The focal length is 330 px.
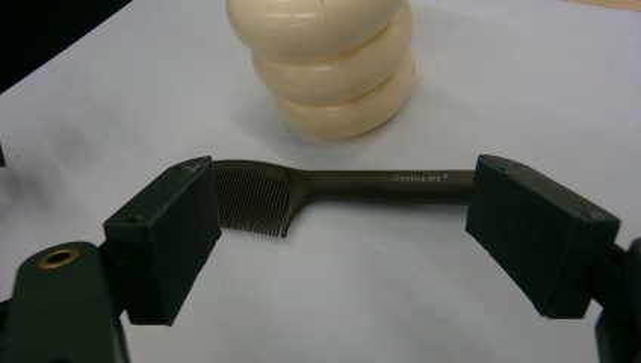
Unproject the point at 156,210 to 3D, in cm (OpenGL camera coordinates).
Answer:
(-3.6, -0.6, -7.2)

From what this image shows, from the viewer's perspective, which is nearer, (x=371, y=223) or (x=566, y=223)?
(x=566, y=223)

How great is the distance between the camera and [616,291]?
0.066m

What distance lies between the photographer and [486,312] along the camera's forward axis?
148mm

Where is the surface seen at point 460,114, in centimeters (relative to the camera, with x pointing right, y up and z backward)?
(9.3, 4.5, -21.5)

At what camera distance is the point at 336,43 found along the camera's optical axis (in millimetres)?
162

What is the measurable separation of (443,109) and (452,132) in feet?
0.068

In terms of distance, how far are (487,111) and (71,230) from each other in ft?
1.029

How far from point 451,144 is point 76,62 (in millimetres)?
459

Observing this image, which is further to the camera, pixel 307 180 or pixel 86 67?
pixel 86 67

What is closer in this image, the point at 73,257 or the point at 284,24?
the point at 73,257

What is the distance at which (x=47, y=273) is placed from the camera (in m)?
0.063

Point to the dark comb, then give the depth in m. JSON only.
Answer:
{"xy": [333, 194], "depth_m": 0.195}

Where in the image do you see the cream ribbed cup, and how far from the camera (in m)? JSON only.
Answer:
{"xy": [328, 61], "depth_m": 0.175}

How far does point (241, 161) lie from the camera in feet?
0.761

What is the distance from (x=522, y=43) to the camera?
232 mm

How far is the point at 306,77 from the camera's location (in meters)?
0.181

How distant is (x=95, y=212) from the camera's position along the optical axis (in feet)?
0.835

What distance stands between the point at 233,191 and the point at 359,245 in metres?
0.093
